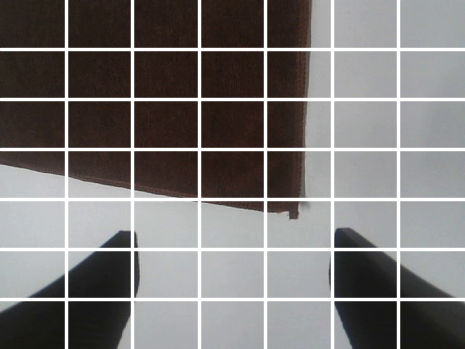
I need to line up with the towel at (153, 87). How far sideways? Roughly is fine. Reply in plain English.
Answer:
For the towel at (153, 87): 5 cm left.
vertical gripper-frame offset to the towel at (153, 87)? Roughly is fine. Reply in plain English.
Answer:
Jog 3 cm up.
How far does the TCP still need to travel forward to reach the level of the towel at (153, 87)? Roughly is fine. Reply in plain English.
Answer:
About 14 cm, forward only.
